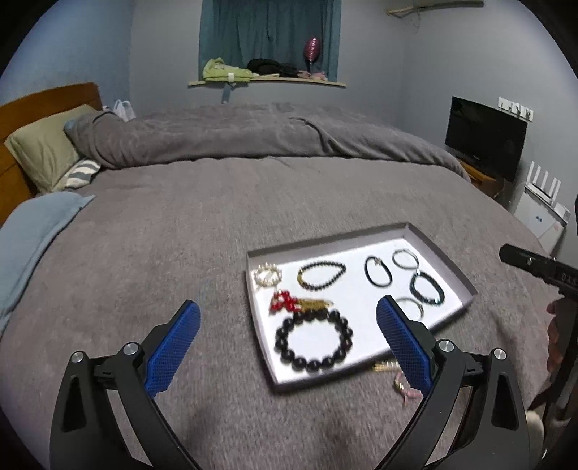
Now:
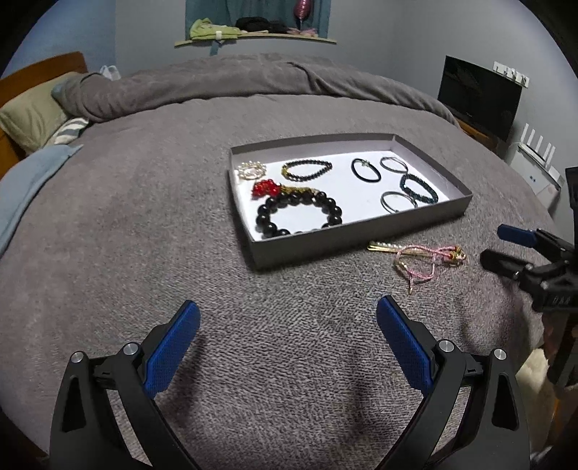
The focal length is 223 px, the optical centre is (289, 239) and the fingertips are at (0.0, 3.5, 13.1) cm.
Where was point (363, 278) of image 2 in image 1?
[365, 399]
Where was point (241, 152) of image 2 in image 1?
[257, 255]
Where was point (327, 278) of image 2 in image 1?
[336, 401]
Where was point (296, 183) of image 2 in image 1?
[311, 294]
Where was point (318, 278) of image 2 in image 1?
[328, 402]
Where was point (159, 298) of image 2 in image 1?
[196, 417]
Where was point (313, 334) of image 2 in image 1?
[322, 444]
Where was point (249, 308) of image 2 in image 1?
[272, 428]
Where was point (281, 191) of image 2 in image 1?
[298, 311]
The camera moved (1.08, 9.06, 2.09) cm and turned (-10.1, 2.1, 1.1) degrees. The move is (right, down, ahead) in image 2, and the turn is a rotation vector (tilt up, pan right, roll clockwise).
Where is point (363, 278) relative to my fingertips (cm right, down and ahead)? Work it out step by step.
Match in image 1: (365, 399)
Lens distortion: too large to triangulate
Depth by eye ~ 17.2 cm
Right of the camera ~ 6.0 cm
Down from the camera ~ 3.2 cm
Offset = (right, down, depth) - fingertips = (6.0, 3.2, 17.2) - (0.0, 3.5, 13.1) = (6.0, -0.3, 4.1) cm
Would the fingertips close on that exact spot? no
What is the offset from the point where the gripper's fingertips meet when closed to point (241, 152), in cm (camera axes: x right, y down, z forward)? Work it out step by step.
Match in image 1: (257, 255)
Lens distortion: too large to triangulate
Depth by eye ~ 29.2 cm
Right of the camera ~ -6.7 cm
Down from the camera ~ -12.2 cm
Offset = (right, down, depth) - fingertips = (-6.7, -12.2, 29.2) - (0.0, 3.5, 13.1) = (-6.7, -15.7, 16.1) cm
Would the fingertips close on that exact spot? no
